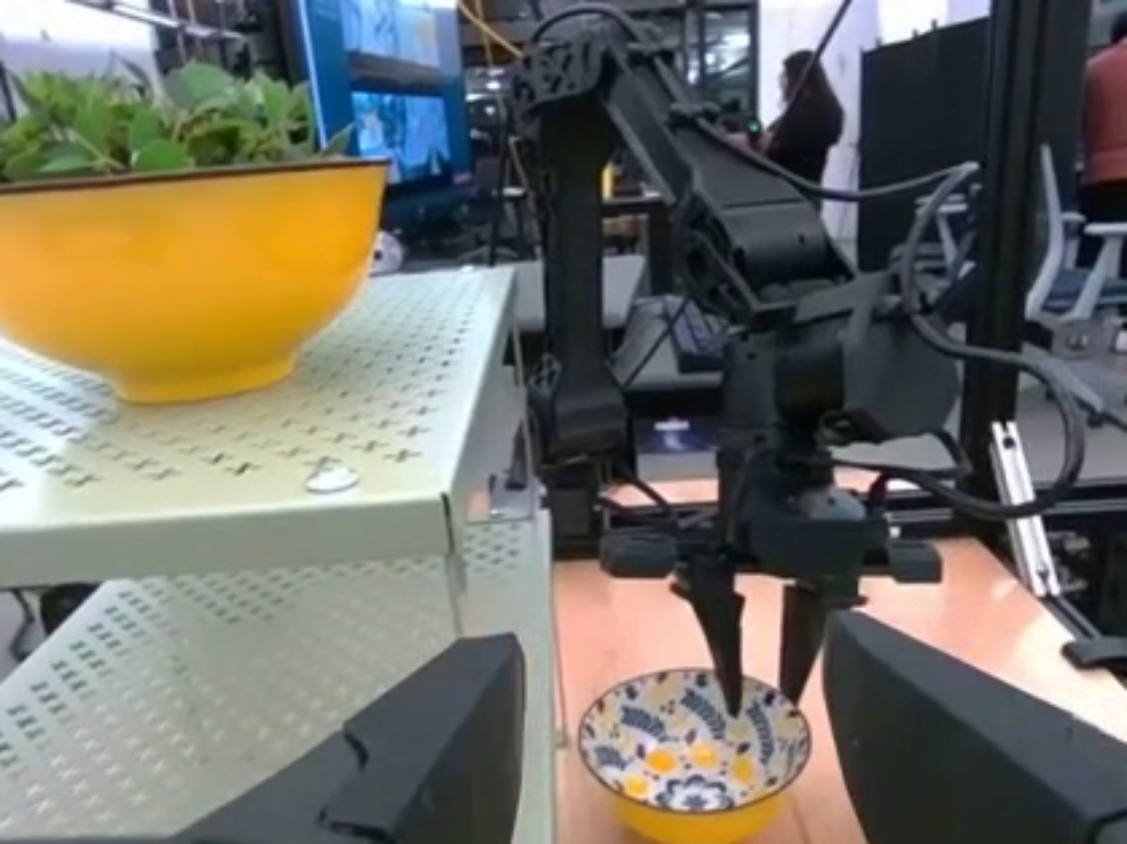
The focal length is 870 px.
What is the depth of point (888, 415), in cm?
38.3
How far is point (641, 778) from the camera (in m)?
0.492
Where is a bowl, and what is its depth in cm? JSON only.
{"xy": [695, 767], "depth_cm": 49.5}
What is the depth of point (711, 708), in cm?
50.8
